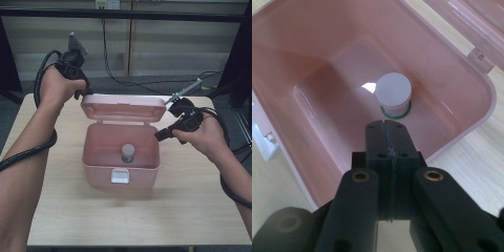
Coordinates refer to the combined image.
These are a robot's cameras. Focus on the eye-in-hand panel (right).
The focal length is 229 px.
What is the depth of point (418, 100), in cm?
30.0
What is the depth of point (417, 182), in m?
0.072
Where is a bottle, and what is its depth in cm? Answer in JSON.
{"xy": [394, 94], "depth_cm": 25.1}
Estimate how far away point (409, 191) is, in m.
0.082
